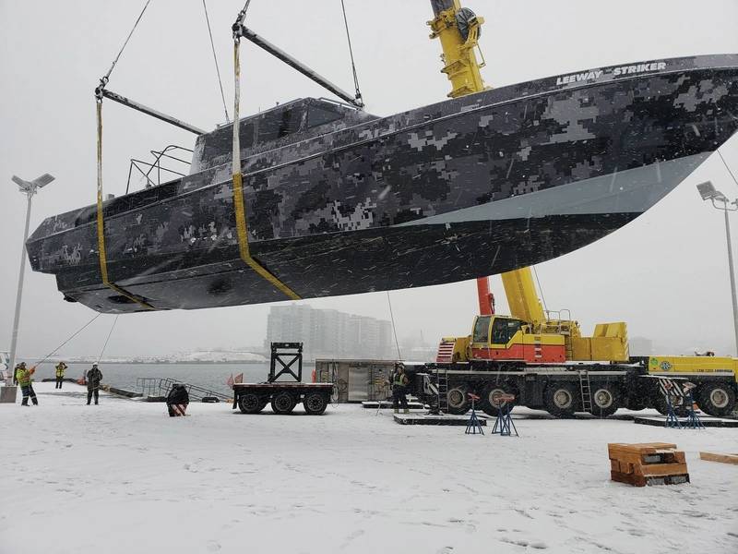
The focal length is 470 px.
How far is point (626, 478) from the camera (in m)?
4.904
